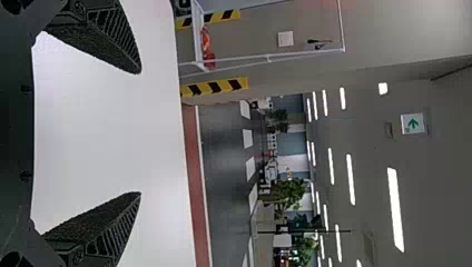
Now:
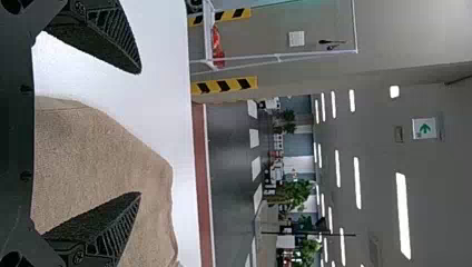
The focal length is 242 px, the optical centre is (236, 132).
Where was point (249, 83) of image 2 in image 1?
[240, 84]
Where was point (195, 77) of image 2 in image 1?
[186, 79]
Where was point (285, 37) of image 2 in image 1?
[274, 37]
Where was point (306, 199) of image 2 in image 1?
[301, 198]
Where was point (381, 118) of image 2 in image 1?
[371, 115]
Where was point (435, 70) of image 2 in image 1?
[420, 67]
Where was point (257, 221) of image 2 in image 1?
[253, 221]
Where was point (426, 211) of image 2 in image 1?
[417, 204]
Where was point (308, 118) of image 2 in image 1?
[301, 117]
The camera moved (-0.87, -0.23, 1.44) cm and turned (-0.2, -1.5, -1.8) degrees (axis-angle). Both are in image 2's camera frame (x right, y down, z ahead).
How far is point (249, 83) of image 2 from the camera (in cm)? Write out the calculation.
Match in image 1: (240, 84)
Lens distortion: small
With the camera's turn undone = (240, 84) rotated by (0.2, 1.5, 1.8) degrees = (248, 83)
Parallax in x = 248 - 249 = -1 px, too small to triangulate
Depth by eye: about 214.2 cm
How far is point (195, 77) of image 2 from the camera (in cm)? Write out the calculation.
Match in image 1: (186, 79)
Lens distortion: small
With the camera's turn undone = (186, 79) rotated by (0.2, 1.5, 1.8) degrees = (194, 77)
Parallax in x = 194 - 195 = -1 px, too small to triangulate
Depth by eye: about 224.3 cm
